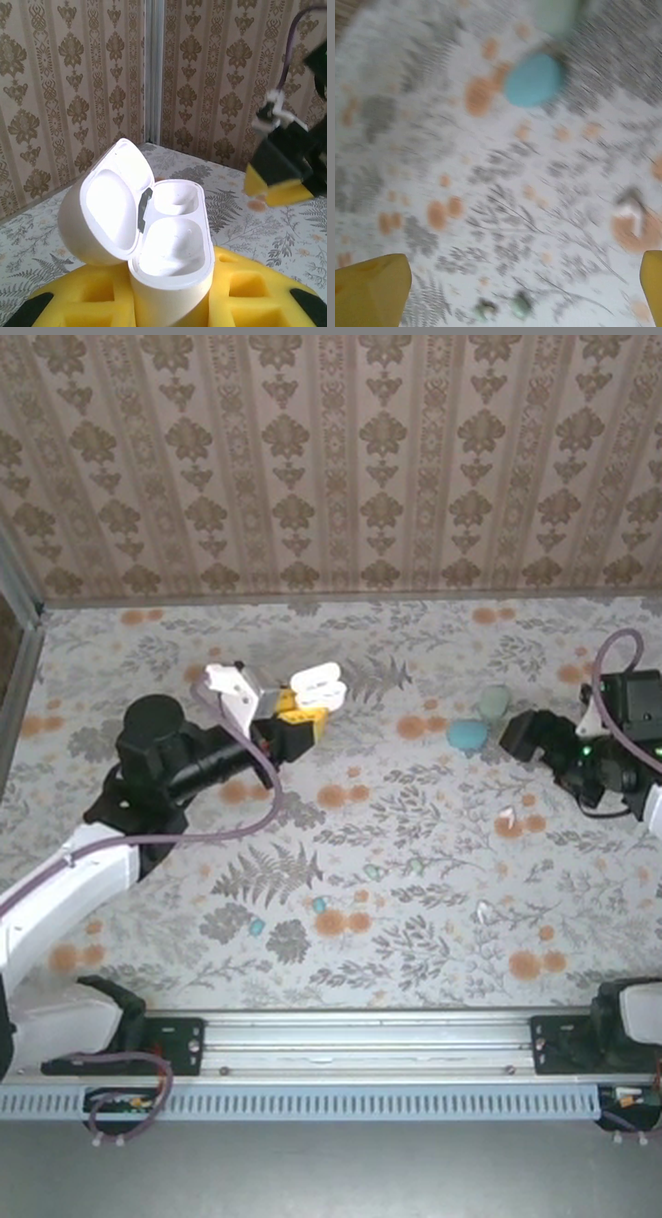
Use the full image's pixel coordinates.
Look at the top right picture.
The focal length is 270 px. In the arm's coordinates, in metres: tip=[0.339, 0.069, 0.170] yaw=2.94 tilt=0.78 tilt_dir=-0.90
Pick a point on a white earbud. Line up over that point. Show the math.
White earbud: at (631, 208)
Going straight down, the gripper lands at: (637, 210)
Error right in the image: about -0.004 m
Error up in the image: about 0.002 m
Image right, in the arm's axes = (cos(yaw), sin(yaw)) = (cos(2.94), sin(2.94)) = (-0.980, 0.200)
Image up, in the arm's axes = (-sin(yaw), cos(yaw)) = (-0.200, -0.980)
Move = error right * image right + error up * image up = -0.004 * (-0.980, 0.200) + 0.002 * (-0.200, -0.980) = (0.004, -0.003) m
Goal = tip + move = (0.339, 0.069) + (0.004, -0.003) = (0.343, 0.066) m
Length of the move = sqrt(0.004^2 + (-0.003)^2) = 0.005 m
Lined up to begin with (within 0.02 m)? 0.005 < 0.02, so yes
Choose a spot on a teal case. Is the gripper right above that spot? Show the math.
Teal case: at (534, 78)
Going straight down, the gripper lands at: (637, 210)
Error right in the image: about -0.076 m
Error up in the image: about 0.116 m
Image right, in the arm's axes = (cos(yaw), sin(yaw)) = (cos(2.94), sin(2.94)) = (-0.980, 0.200)
Image up, in the arm's axes = (-sin(yaw), cos(yaw)) = (-0.200, -0.980)
Move = error right * image right + error up * image up = -0.076 * (-0.980, 0.200) + 0.116 * (-0.200, -0.980) = (0.051, -0.129) m
Goal = tip + move = (0.339, 0.069) + (0.051, -0.129) = (0.390, -0.060) m
Length of the move = sqrt(0.051^2 + (-0.129)^2) = 0.139 m
Lined up (within 0.02 m)? 0.139 >= 0.02, so no
